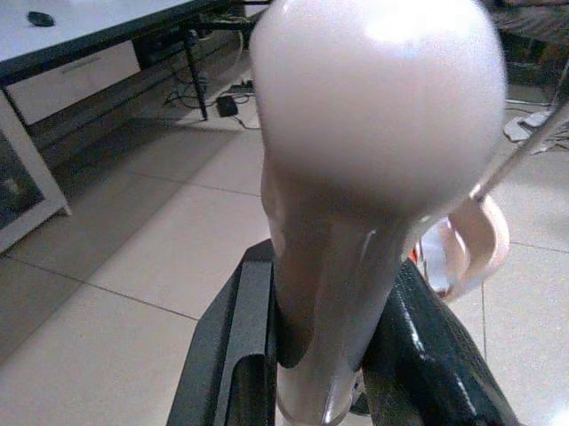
(1) Camera-to-spot at (390, 335) range (centimeters)?
Solution: 6.2 cm
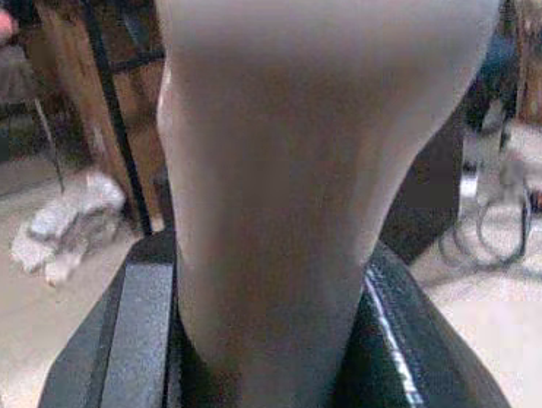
(2) Camera-to-spot at (455, 337) range (centimeters)?
Solution: 7.1 cm
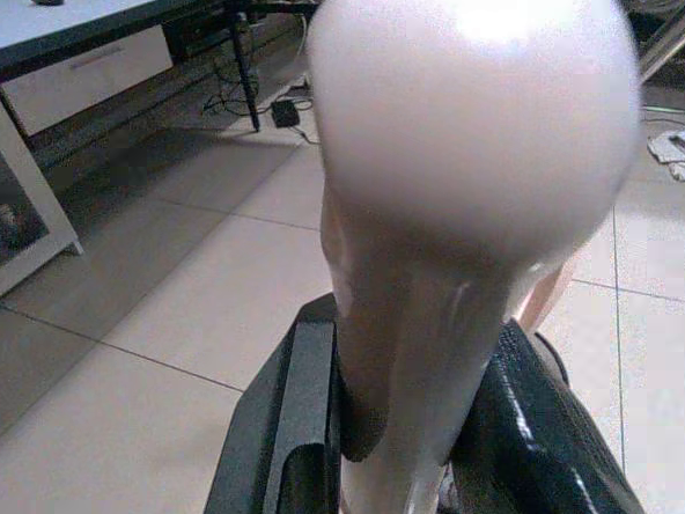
(3) Camera-to-spot at (306, 427) range (centimeters)?
Solution: 5.9 cm
